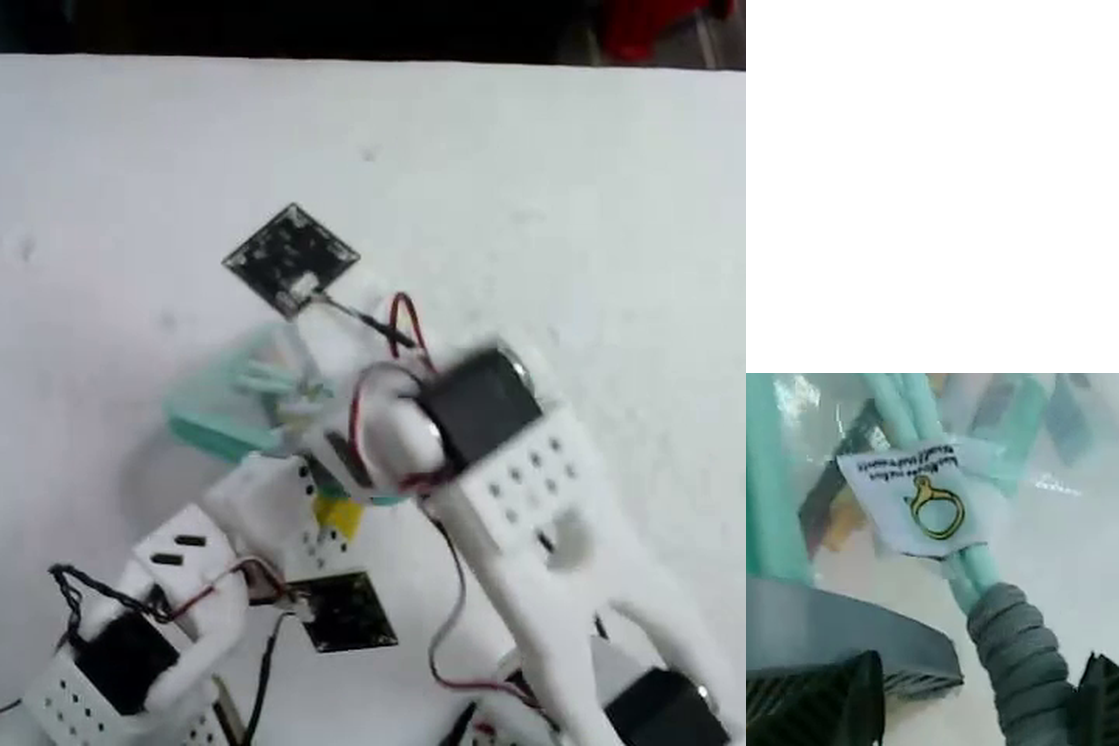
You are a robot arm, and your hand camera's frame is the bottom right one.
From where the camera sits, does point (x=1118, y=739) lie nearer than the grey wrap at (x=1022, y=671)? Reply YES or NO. YES
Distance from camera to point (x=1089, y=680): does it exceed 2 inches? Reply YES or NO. YES
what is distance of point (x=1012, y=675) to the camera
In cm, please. The camera is 14.1 centimetres from point (x=1012, y=675).
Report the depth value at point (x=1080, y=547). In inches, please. Close to 10.3 inches.
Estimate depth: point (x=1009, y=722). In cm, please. Approximately 13.6 centimetres.
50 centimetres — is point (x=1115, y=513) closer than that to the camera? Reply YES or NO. YES
